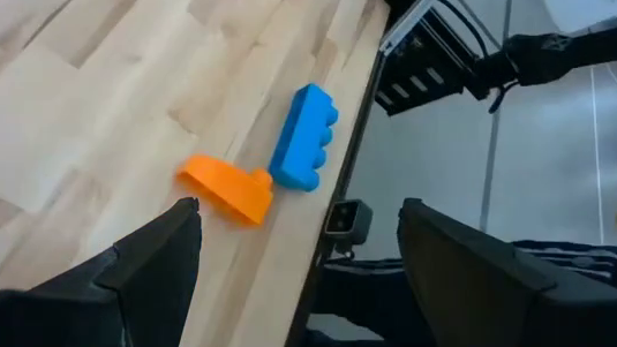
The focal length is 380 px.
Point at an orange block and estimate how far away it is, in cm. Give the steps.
Location: (236, 190)
Opposite edges: (186, 162), (269, 204)
Apparent size = √((269 − 186)² + (204 − 162)²) = 93 px
True size ≈ 9.4 cm
Distance from the camera = focal length × true size ÷ apparent size = 380 × 9.4 ÷ 93 = 38.4 cm
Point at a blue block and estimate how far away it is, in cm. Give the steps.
Location: (306, 135)
Opposite edges: (282, 129), (325, 143)
Apparent size = √((325 − 282)² + (143 − 129)²) = 45 px
True size ≈ 5.7 cm
Distance from the camera = focal length × true size ÷ apparent size = 380 × 5.7 ÷ 45 = 48.1 cm
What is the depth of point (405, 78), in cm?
77.5
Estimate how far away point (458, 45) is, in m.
0.73
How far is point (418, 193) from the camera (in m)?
2.02
